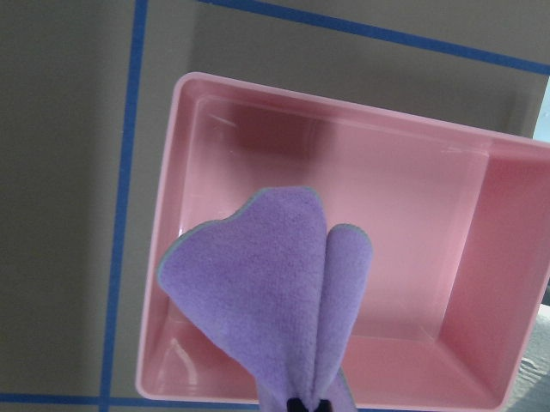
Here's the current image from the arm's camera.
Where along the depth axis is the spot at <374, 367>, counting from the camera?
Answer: I'd say 382 millimetres.
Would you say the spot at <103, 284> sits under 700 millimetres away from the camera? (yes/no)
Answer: yes
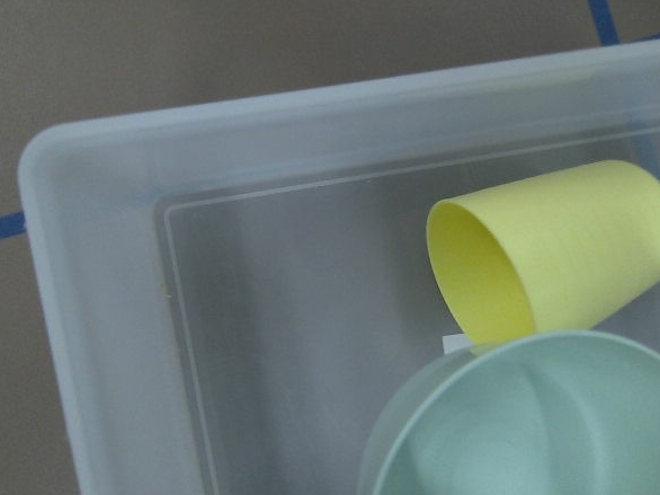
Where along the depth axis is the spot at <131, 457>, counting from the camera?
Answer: I'd say 194 millimetres.
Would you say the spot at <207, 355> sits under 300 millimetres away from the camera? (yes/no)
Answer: yes
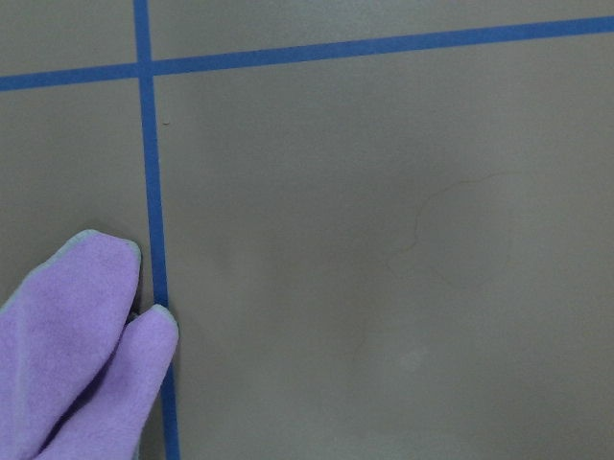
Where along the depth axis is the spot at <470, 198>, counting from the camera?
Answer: I'd say 286 millimetres.
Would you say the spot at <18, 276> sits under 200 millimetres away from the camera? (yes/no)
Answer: no
